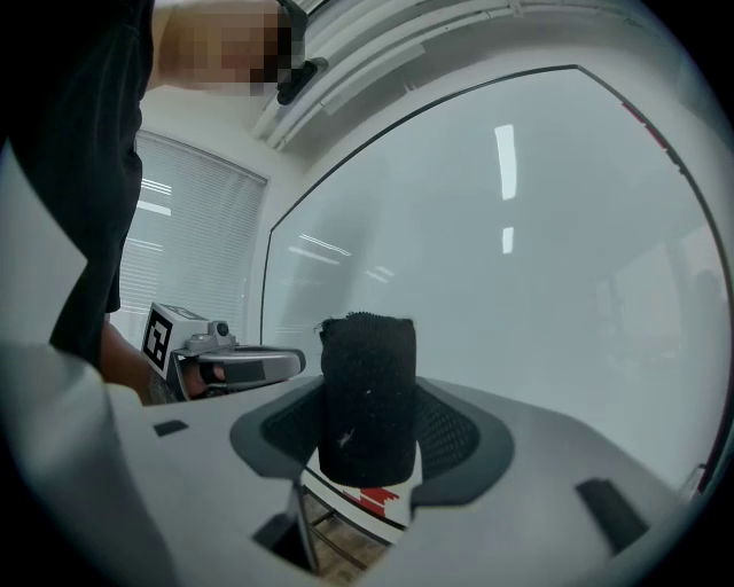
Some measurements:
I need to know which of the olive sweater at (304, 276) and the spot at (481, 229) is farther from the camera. Olive sweater not visible
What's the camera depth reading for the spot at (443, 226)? 0.245 m
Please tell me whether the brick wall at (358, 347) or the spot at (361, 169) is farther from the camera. Brick wall not found
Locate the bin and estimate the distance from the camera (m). No bin in this image
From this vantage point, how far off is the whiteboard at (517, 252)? 0.176 m
